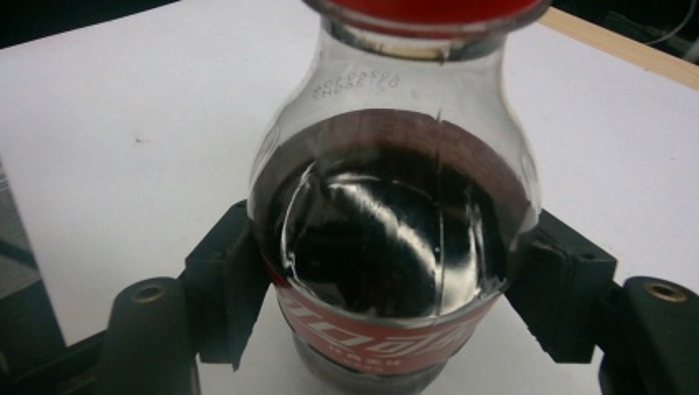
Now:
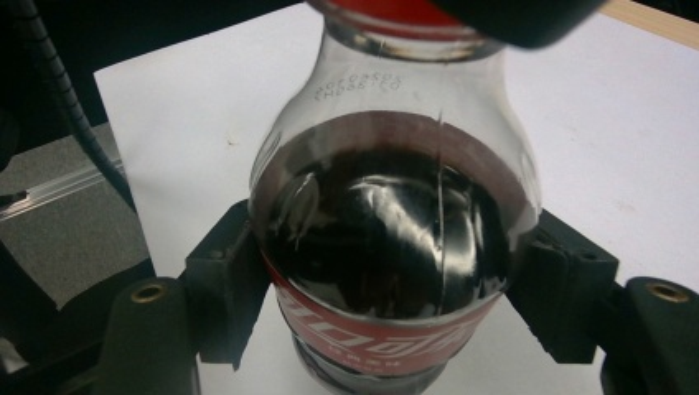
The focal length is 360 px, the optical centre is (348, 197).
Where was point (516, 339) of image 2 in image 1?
hidden
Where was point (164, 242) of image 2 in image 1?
[62, 251]
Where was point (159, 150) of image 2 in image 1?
[53, 149]
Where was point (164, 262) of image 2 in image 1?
[63, 273]
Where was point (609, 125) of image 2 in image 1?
[513, 111]
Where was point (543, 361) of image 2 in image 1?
hidden
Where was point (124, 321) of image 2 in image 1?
on the gripper
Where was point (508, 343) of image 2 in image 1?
hidden
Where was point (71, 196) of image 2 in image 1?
out of view
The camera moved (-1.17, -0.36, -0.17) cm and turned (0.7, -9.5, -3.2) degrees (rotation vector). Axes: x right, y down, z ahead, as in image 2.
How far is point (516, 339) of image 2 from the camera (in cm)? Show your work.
In image 1: hidden, so can't triangulate
Depth by eye ≈ 18.5 cm
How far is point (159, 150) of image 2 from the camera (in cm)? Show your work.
In image 1: (53, 149)
Lens distortion: small
Without the rotation = (53, 149) rotated by (-0.7, 9.5, 3.2) degrees = (144, 145)
Shift in x = 144 − 159 = -15 px
Pixels from centre = 144 − 348 = -204 px
Depth = (focal length × move right − pixels from centre × move ahead) ÷ shift = (360 × (-1.17) − (-204) × (-0.17)) ÷ (-15) = (-421.2 − 34.68) ÷ (-15) = -455.88 ÷ (-15) = 30.4 cm
